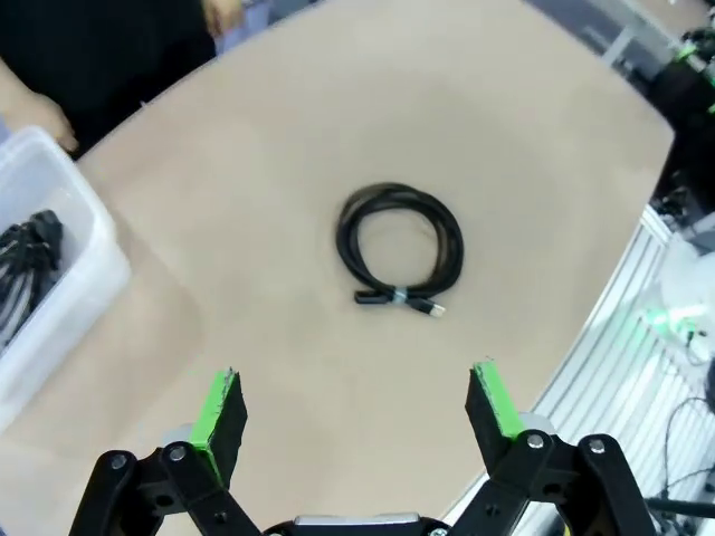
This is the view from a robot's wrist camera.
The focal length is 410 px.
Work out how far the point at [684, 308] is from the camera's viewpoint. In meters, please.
0.561m or so.
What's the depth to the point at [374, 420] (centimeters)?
About 37.8cm from the camera.
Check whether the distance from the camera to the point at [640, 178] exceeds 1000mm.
No
